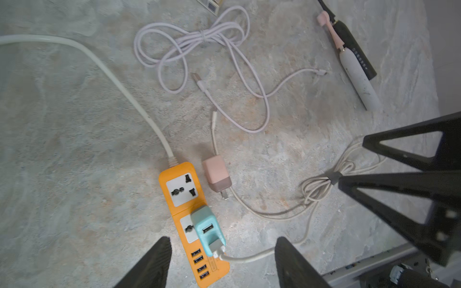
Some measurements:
Question: Sighting down the gripper, is the orange power strip at (180, 184) within 5 cm of that line? Write 1 for yes and 0 for no.
Answer: 0

Question: Would the gripper have to move left or right to meet the black toothbrush at (340, 27)?
Answer: right

Question: How much reach is still needed along the approach axis to get level with the orange power strip at (180, 184)?
Answer: roughly 10.7 cm

Question: How far from the camera would you say the black toothbrush at (340, 27) is?
Answer: roughly 32.6 cm

Question: Operator here: in the gripper camera, should I jog up or down to aim at the black toothbrush at (340, 27)?
Answer: up

